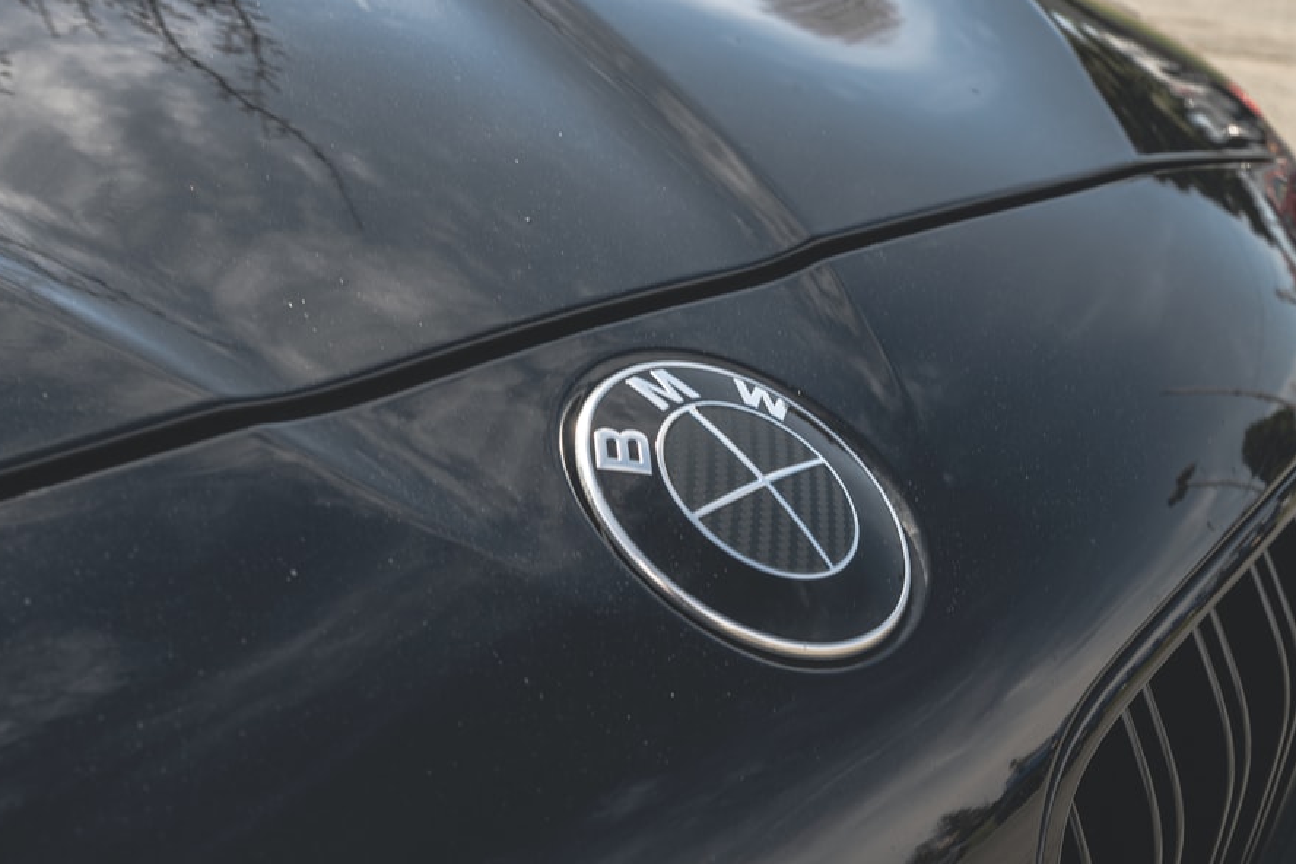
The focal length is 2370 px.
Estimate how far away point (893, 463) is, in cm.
52.4
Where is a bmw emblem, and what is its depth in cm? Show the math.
Position in the image: (740, 508)
Opposite edges: (591, 391), (895, 625)
Apparent size = √((895 - 591)² + (625 - 391)²) = 384 px
Real size ≈ 7.9 cm
Depth = focal length · real size / apparent size = 2370 · 7.9 / 384 = 48.8 cm
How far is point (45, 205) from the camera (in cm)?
50.4
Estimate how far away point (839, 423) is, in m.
0.527
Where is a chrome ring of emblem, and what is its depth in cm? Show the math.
Position in the image: (689, 599)
Opposite edges: (575, 421), (882, 639)
Apparent size = √((882 - 575)² + (639 - 421)²) = 377 px
Real size ≈ 7.6 cm
Depth = focal length · real size / apparent size = 2370 · 7.6 / 377 = 47.8 cm
